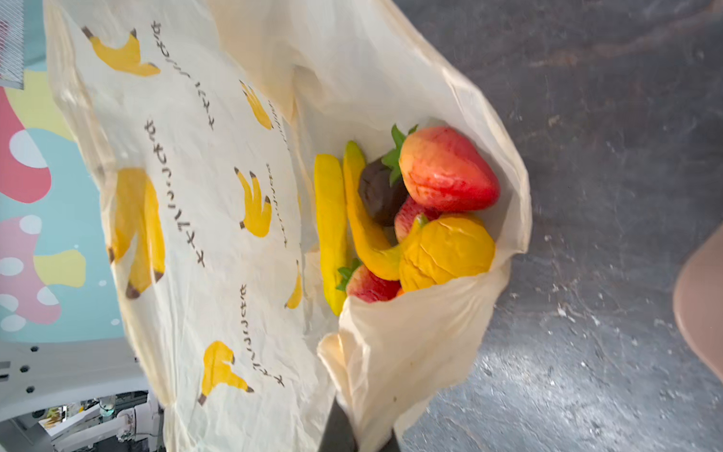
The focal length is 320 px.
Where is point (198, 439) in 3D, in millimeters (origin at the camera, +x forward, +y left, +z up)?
(165, 84, -102)

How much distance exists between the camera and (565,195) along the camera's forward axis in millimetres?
224

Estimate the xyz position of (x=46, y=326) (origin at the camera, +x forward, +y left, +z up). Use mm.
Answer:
(601, 590, -175)

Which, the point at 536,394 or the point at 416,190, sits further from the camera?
the point at 536,394

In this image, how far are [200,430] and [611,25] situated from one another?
331mm

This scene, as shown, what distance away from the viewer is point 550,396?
0.23 meters

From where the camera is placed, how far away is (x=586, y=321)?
21.3 cm

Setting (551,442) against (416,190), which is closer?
(416,190)

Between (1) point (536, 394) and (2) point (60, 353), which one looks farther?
(2) point (60, 353)

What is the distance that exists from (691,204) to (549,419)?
0.15 meters

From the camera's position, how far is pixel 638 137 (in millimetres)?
195

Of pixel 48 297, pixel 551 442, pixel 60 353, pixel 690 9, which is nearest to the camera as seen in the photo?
pixel 690 9

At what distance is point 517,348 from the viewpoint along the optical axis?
246 mm

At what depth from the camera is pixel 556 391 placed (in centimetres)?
22.5

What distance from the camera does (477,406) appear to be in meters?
0.27

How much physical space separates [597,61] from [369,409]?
250 mm

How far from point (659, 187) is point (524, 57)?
0.418 ft

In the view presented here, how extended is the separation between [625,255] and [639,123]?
0.248 feet

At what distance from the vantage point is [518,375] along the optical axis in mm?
245

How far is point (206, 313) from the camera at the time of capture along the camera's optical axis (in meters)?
0.19

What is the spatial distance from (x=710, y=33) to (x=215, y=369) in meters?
0.32

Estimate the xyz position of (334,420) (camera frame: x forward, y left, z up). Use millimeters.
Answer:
(83, 7, -47)

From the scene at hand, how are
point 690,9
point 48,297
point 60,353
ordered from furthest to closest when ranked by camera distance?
1. point 48,297
2. point 60,353
3. point 690,9
